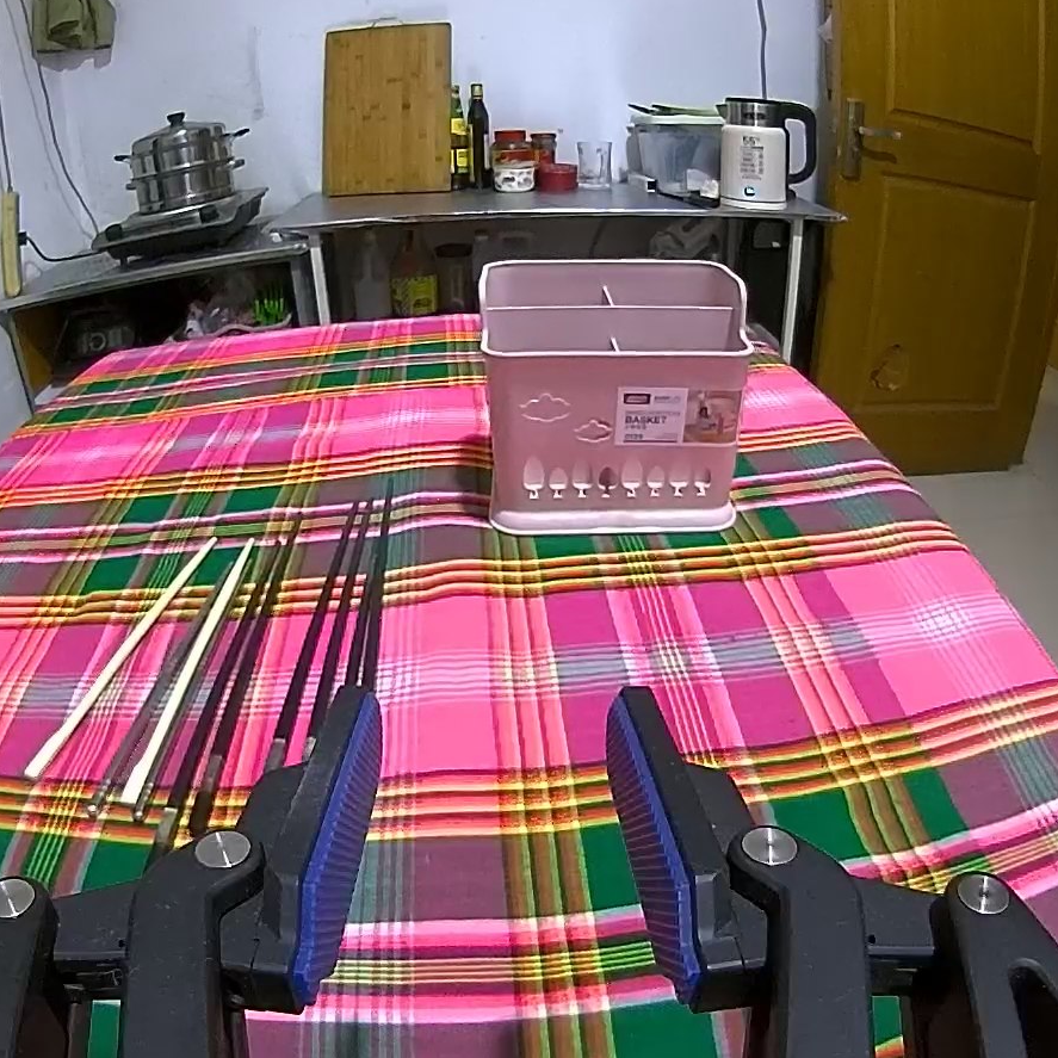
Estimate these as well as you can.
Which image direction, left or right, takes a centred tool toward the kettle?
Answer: right
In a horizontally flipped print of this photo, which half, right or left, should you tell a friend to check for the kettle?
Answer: left
